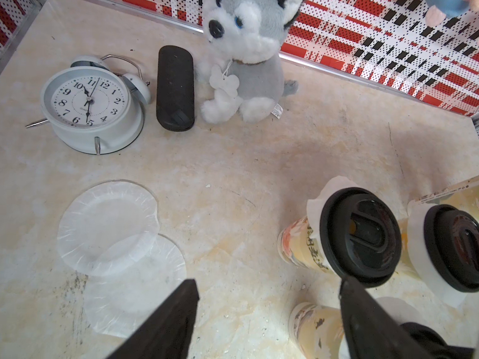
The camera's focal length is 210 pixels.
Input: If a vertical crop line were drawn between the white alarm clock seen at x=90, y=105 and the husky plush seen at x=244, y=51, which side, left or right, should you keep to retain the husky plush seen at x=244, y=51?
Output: right
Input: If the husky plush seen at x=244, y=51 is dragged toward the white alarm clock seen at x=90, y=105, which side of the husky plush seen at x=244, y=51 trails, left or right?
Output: right
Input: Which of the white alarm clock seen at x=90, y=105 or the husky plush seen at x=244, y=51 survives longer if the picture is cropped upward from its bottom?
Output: the husky plush
